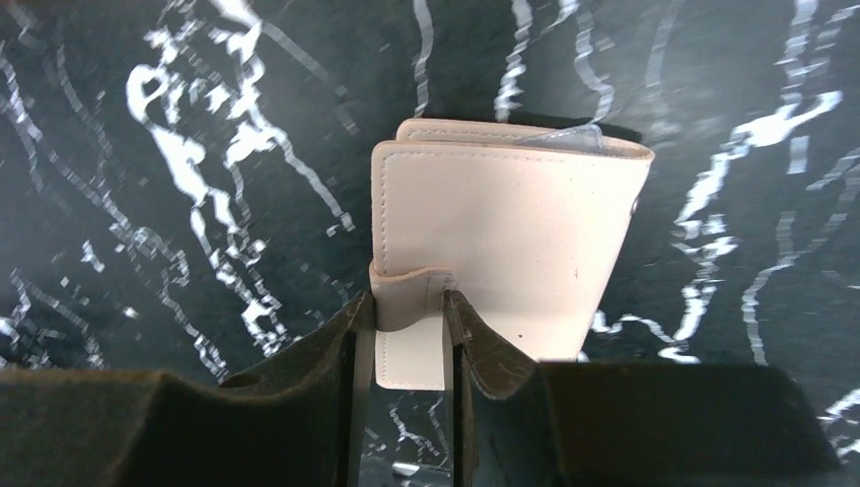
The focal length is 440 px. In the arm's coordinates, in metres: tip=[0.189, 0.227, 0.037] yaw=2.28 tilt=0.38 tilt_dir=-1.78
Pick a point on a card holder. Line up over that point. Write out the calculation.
Card holder: pixel (503, 213)
Going straight down, the gripper lands at: (407, 300)
Offset right in the image ≈ 0.029 m
Offset up in the image ≈ 0.033 m
Image right, in the arm's axes = (cos(yaw), sin(yaw)) = (cos(2.28), sin(2.28)) = (-0.651, 0.759)
Image up, in the arm's axes = (-sin(yaw), cos(yaw)) = (-0.759, -0.651)
Move = offset right × image right + offset up × image up = 0.029 × (-0.651, 0.759) + 0.033 × (-0.759, -0.651) = (-0.044, 0.001) m
New position = tip + move = (0.189, 0.227) + (-0.044, 0.001) = (0.145, 0.228) m
Length of the move = √((-0.044)² + 0.001²) = 0.044 m
Already lined up (within 0.02 m)? 0.044 ≥ 0.02, so no
